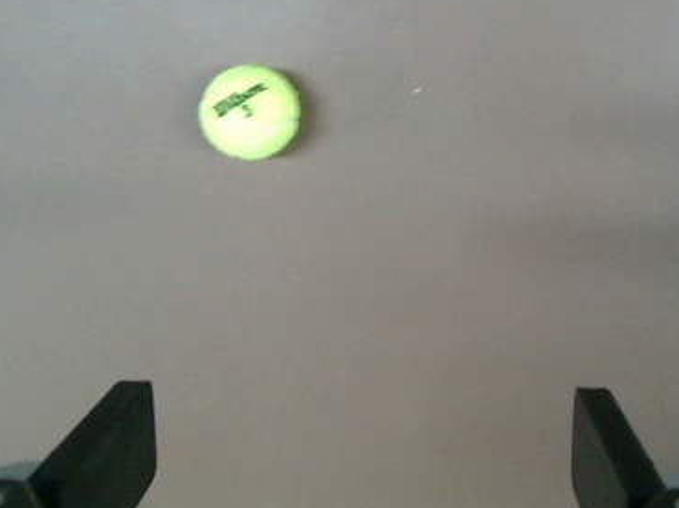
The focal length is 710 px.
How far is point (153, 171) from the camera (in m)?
0.565
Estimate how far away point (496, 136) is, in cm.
54.7
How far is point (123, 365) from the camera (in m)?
0.590
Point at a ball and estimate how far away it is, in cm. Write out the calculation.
Location: (250, 109)
Opposite edges: (199, 112), (300, 112)
Span in pixels = 300 − 199 = 101 px
Physical span ≈ 7.1 cm
Distance from the camera = focal length × physical span ÷ span in pixels = 710 × 7.1 ÷ 101 = 49.9 cm
